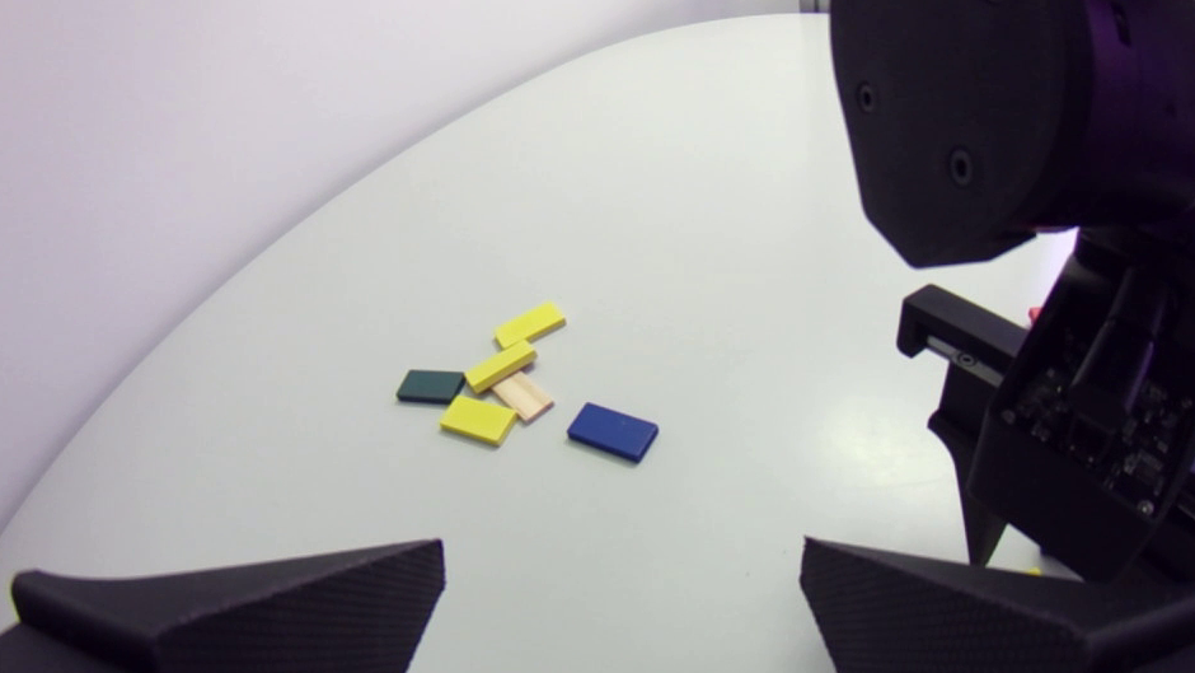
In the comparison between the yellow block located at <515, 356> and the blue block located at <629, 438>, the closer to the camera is the blue block.
